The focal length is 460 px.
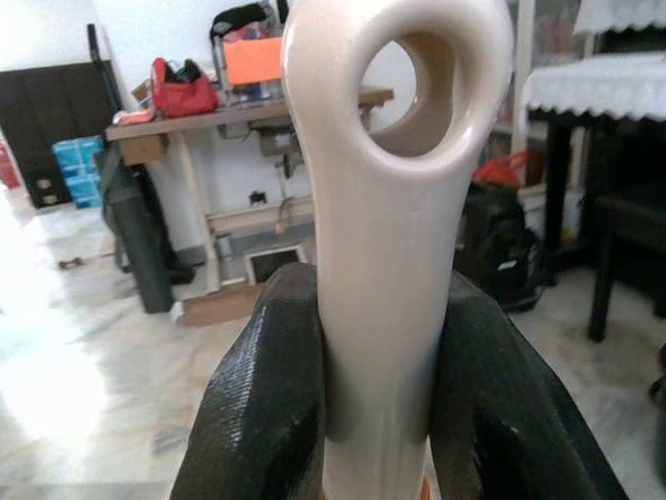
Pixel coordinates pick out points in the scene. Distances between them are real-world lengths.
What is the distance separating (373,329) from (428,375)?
0.015 metres

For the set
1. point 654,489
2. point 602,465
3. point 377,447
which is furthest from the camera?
point 654,489

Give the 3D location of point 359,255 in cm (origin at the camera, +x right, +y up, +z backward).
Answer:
(0.4, -0.1, -6.4)

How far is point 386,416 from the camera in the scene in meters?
0.075

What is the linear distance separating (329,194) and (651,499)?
1167 millimetres

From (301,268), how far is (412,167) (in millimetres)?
35

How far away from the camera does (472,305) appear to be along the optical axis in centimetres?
7.6

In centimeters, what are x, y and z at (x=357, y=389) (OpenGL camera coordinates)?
(0.4, -2.2, -7.4)

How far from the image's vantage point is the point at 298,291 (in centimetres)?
7.8

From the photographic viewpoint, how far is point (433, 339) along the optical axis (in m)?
0.071

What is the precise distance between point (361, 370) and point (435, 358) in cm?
1.2

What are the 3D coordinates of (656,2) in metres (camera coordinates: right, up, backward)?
(0.873, 0.667, -1.237)

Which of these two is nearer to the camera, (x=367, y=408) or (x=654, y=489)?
(x=367, y=408)

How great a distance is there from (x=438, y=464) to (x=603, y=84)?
1.357 m

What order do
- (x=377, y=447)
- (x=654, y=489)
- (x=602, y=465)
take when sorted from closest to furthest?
(x=602, y=465) → (x=377, y=447) → (x=654, y=489)

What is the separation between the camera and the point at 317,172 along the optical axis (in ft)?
0.207

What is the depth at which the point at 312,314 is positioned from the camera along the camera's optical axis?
7.4cm

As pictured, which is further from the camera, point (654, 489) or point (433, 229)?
point (654, 489)

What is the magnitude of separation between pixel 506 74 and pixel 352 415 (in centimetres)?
5.8

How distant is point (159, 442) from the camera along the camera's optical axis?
1.154 metres

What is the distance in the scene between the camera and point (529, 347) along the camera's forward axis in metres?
0.070

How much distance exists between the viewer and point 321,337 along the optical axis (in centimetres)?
7.4
